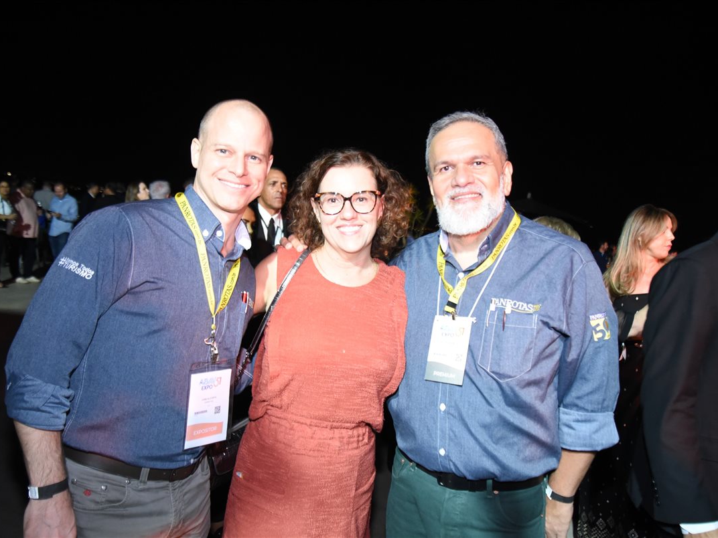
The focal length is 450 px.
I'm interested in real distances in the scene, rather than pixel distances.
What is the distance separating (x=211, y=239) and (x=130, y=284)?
35cm

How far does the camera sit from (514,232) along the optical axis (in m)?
1.95

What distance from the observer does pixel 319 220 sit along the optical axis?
7.14 ft

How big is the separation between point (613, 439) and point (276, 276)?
1557 millimetres

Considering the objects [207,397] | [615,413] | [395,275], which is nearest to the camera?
[207,397]

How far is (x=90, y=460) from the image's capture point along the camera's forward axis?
1474 mm

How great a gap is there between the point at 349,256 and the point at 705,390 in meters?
1.49

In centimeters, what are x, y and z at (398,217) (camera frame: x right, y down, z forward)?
(21, -27, 239)

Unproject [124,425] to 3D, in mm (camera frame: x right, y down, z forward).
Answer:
(-795, 533, 1482)

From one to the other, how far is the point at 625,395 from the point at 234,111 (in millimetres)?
2692

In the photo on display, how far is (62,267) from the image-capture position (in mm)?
1388

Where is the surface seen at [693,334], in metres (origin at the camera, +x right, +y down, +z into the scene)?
(1.24, 0.24, 1.70)

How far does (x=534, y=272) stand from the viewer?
1819mm

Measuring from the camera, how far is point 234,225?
1.85 metres

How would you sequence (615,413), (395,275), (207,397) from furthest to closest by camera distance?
(615,413), (395,275), (207,397)

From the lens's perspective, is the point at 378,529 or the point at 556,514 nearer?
the point at 556,514

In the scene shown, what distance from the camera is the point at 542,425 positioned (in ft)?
5.79

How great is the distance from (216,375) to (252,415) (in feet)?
1.23

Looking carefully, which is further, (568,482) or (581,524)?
(581,524)

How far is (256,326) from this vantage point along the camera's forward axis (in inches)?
140

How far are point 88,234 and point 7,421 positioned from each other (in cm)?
350

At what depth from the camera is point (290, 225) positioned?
235 cm
